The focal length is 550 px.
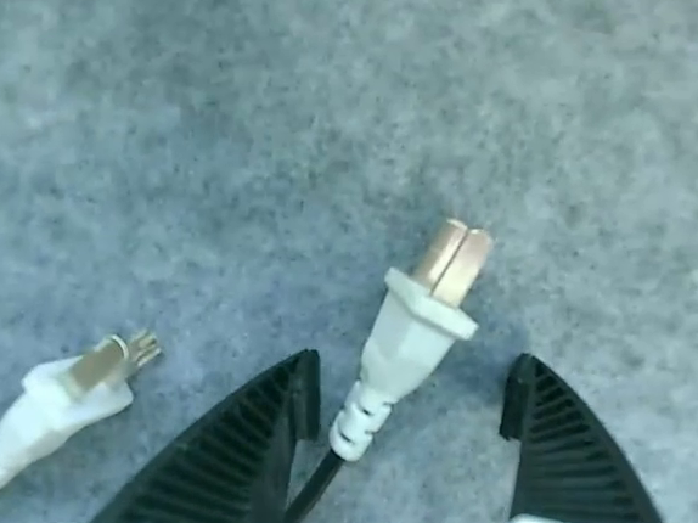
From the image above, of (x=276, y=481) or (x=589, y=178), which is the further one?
(x=589, y=178)

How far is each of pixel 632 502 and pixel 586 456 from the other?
0.010 m

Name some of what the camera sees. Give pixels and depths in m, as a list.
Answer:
- grey carpet (326, 99): 0.137 m

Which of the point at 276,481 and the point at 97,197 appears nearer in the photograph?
the point at 276,481

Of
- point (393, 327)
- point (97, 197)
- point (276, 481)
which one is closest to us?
point (276, 481)

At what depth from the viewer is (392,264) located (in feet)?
0.435

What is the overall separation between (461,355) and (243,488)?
0.200ft

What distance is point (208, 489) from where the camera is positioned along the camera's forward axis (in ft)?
0.290

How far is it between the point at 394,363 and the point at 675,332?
6.5 cm

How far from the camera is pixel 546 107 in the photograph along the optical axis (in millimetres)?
130

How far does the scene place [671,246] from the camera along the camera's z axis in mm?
125

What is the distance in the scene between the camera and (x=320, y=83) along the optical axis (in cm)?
13.7

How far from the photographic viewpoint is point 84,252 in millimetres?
143

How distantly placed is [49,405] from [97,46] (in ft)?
0.296

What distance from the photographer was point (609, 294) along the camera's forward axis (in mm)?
126

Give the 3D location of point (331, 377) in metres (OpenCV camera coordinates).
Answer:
(-0.004, 0.028, 0.133)

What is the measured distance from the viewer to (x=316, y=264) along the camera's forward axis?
0.443 ft

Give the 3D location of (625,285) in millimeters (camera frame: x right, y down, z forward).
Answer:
(64, 5, 126)
